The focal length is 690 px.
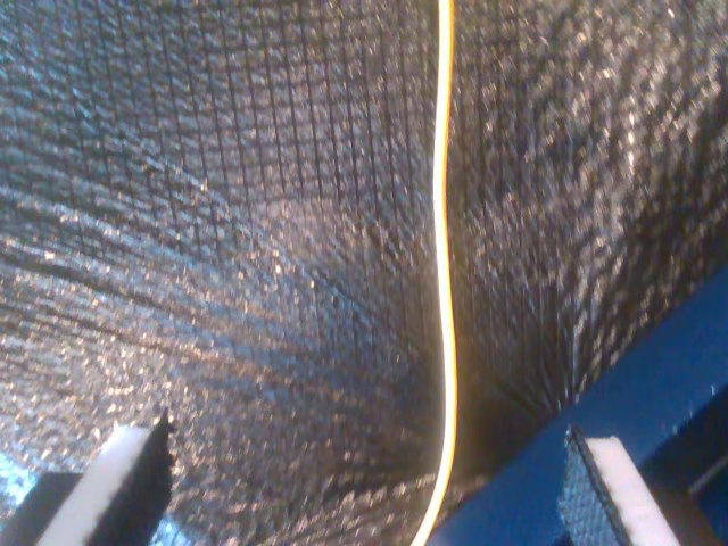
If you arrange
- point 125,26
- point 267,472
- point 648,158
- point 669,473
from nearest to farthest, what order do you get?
point 125,26 < point 648,158 < point 267,472 < point 669,473

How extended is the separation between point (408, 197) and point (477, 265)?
5.1 centimetres

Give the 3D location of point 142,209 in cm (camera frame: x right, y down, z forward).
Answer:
(-11.1, -2.9, 33.8)

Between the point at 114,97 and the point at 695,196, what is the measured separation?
28.6 cm

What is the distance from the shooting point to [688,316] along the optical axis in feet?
1.302

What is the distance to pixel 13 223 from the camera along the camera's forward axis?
0.333m

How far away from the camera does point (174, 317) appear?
1.157ft

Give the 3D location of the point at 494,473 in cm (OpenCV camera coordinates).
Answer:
(6.9, 11.6, 39.7)

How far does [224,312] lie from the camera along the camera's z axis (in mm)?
355

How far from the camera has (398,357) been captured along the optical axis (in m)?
0.369

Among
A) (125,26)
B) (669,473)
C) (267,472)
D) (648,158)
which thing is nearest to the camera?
(125,26)

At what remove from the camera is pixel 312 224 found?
0.346 meters

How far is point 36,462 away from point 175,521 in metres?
0.078

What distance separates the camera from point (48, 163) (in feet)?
1.077

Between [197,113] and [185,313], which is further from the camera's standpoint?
[185,313]

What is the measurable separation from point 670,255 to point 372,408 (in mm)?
176

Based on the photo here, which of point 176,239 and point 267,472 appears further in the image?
point 267,472

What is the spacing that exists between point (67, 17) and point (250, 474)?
0.244m

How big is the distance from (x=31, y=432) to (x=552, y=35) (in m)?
0.324

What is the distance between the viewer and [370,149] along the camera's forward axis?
0.337 metres

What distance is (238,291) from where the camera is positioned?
35.2 cm

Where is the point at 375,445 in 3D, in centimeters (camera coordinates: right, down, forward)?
(0.2, 9.6, 38.2)

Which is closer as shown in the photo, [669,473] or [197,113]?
[197,113]
